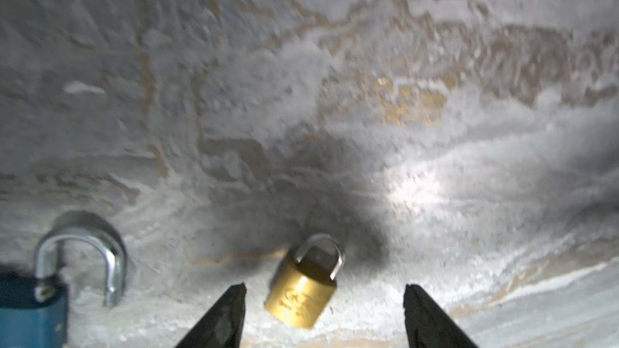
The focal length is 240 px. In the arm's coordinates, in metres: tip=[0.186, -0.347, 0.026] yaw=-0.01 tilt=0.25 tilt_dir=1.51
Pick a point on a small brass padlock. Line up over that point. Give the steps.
Small brass padlock: pixel (304, 288)
Spot straight below the gripper: (323, 288)
Gap right in the image: about -0.008 m
Gap up in the image: about 0.001 m
Image right, in the arm's axes = (cos(yaw), sin(yaw)) = (cos(-0.01), sin(-0.01)) = (1.000, -0.010)
Image up, in the arm's axes = (-sin(yaw), cos(yaw)) = (0.010, 1.000)
Move = gap right * image right + gap up * image up = -0.008 * (1.000, -0.010) + 0.001 * (0.010, 1.000) = (-0.008, 0.001) m
Target = tip + move = (0.186, -0.347) + (-0.008, 0.001) = (0.178, -0.346) m
Distance to move = sqrt((-0.008)^2 + 0.001^2) = 0.008 m
Lined up before moving (within 0.02 m)? 0.008 < 0.02, so yes
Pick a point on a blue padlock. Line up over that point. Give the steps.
Blue padlock: pixel (41, 319)
Spot straight below the gripper: (323, 288)
Gap right in the image: about -0.120 m
Gap up in the image: about -0.012 m
Image right, in the arm's axes = (cos(yaw), sin(yaw)) = (cos(-0.01), sin(-0.01)) = (1.000, -0.010)
Image up, in the arm's axes = (-sin(yaw), cos(yaw)) = (0.010, 1.000)
Move = gap right * image right + gap up * image up = -0.120 * (1.000, -0.010) + (-0.012) * (0.010, 1.000) = (-0.120, -0.011) m
Target = tip + move = (0.186, -0.347) + (-0.120, -0.011) = (0.066, -0.358) m
Distance to move = sqrt((-0.120)^2 + (-0.011)^2) = 0.121 m
Lined up before moving (within 0.02 m)? 0.121 >= 0.02, so no
